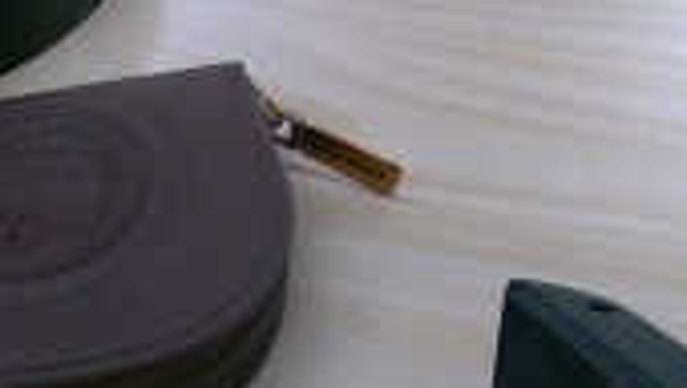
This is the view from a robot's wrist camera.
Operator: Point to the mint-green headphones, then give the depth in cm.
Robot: I'd need a view that shows the mint-green headphones, and this one doesn't.
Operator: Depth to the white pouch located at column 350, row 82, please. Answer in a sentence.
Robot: I don't see a white pouch.
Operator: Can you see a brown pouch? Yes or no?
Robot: yes
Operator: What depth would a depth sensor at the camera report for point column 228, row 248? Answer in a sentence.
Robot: Point column 228, row 248 lies at roughly 16.8 cm from the camera.
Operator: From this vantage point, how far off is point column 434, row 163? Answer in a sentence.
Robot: The photo places point column 434, row 163 at a depth of 21.5 cm.
